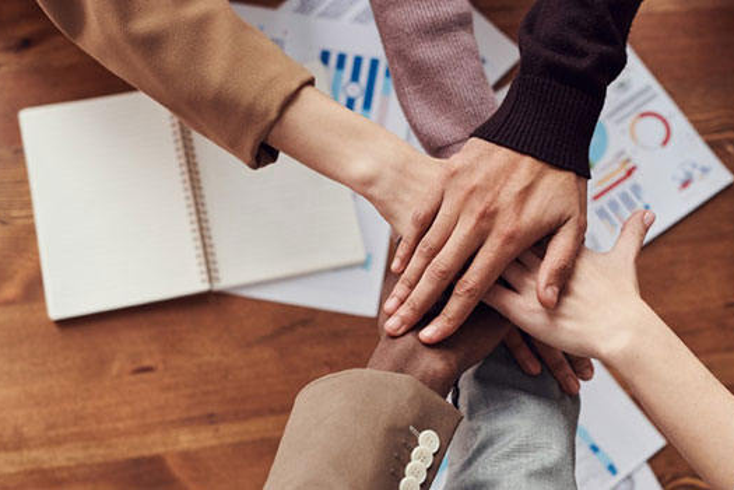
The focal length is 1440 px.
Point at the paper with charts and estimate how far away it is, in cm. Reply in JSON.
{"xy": [646, 160], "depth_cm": 135.2}
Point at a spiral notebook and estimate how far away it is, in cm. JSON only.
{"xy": [168, 210], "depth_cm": 132.2}
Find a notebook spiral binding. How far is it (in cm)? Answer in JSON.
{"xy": [195, 200], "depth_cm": 132.7}
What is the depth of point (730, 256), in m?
1.341
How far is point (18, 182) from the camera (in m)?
1.324
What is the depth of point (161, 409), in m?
1.304
